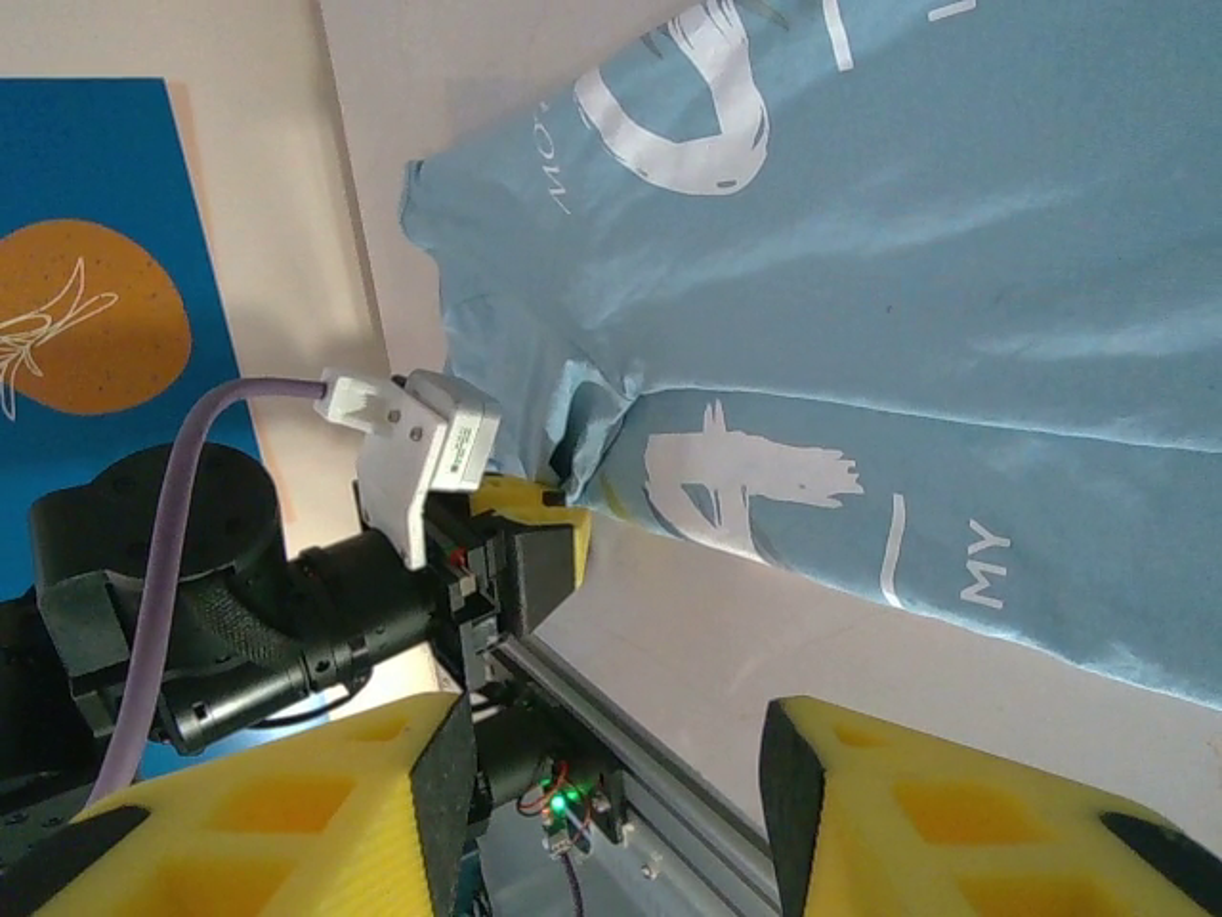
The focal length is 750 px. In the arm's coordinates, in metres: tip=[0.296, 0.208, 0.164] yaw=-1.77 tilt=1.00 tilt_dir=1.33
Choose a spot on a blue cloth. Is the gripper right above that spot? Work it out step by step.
Blue cloth: pixel (837, 291)
Where the gripper would land: (1178, 459)
Error right in the image: about -0.103 m
Error up in the image: about 0.019 m
Image right, in the arm's axes = (cos(yaw), sin(yaw)) = (cos(-1.77), sin(-1.77)) = (-0.198, -0.980)
Image up, in the arm's axes = (-sin(yaw), cos(yaw)) = (0.980, -0.198)
Move = error right * image right + error up * image up = -0.103 * (-0.198, -0.980) + 0.019 * (0.980, -0.198) = (0.039, 0.097) m
Target = tip + move = (0.296, 0.208) + (0.039, 0.097) = (0.335, 0.305) m
Distance to move = sqrt(0.039^2 + 0.097^2) = 0.105 m
Lined up (within 0.02 m)? 0.105 >= 0.02, so no
